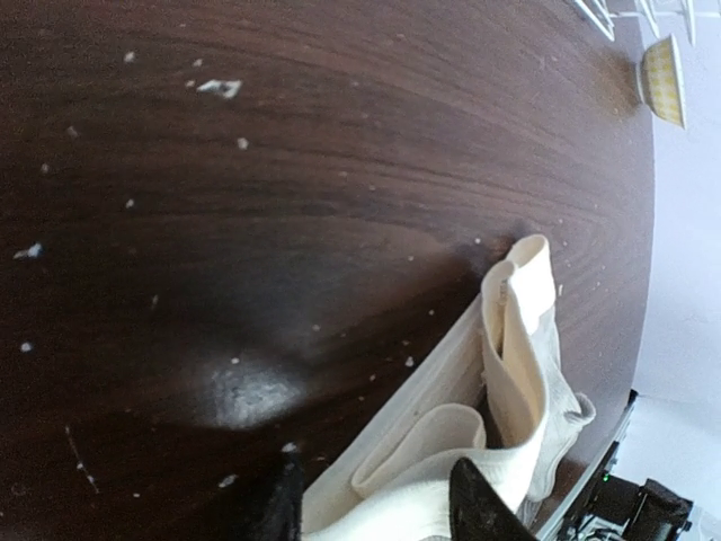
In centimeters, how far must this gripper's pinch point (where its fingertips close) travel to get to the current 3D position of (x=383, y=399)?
2.6

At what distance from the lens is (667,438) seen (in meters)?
0.515

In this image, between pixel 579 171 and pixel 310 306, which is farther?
pixel 579 171

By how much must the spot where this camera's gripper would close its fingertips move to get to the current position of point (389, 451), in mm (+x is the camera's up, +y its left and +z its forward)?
(-3, -5, 21)

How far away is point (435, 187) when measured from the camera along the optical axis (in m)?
0.116

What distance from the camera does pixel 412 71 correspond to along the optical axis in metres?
0.104

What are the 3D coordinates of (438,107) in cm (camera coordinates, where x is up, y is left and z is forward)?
(5.6, -2.2, 11.3)

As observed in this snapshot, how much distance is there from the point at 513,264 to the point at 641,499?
449 millimetres

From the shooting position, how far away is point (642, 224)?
1.205 feet

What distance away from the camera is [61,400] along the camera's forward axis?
5.5 cm

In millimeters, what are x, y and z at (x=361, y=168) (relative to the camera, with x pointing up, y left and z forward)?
(30, 3, 97)

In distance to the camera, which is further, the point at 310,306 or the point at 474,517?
the point at 310,306

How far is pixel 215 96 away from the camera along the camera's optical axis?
0.069 metres

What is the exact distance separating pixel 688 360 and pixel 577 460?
33.3cm

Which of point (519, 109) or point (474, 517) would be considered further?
point (519, 109)

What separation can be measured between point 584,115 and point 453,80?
5.71 inches

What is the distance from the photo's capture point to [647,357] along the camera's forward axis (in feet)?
1.653

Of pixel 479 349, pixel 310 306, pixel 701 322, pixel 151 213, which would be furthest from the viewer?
pixel 701 322

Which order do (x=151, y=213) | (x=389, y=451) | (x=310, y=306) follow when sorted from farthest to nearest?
1. (x=389, y=451)
2. (x=310, y=306)
3. (x=151, y=213)

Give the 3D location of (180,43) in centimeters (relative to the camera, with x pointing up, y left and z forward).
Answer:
(4.9, 4.0, 6.1)

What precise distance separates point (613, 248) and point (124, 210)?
328 millimetres

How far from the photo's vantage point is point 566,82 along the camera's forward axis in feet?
0.593

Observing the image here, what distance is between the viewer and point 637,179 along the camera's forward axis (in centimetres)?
33.2

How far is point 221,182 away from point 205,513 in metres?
0.081

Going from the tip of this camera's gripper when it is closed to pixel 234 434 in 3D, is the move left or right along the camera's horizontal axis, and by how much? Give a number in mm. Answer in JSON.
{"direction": "left", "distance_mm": 34}

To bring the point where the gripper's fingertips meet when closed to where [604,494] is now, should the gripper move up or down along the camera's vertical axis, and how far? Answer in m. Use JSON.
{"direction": "down", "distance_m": 0.229}

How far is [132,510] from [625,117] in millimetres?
429
